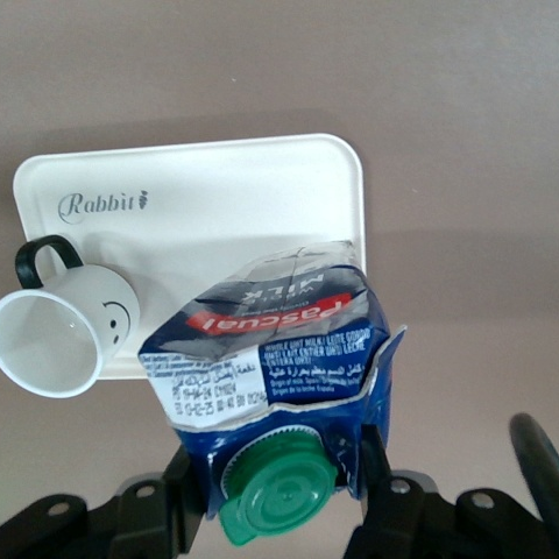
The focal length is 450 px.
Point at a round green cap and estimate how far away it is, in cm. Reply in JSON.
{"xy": [280, 495], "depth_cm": 12.8}
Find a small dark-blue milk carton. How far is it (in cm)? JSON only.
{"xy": [276, 362], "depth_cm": 12.3}
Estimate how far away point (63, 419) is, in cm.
48.8
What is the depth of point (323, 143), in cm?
37.0
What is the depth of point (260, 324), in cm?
14.1
